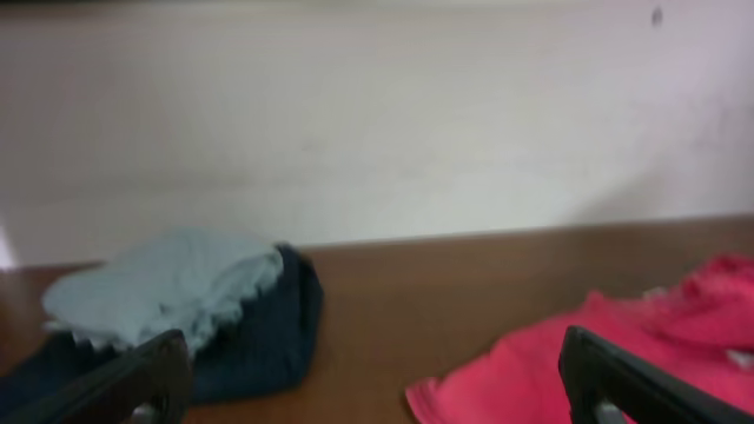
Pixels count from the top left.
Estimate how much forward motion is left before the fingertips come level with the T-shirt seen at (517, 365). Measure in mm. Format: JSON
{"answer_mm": 181}
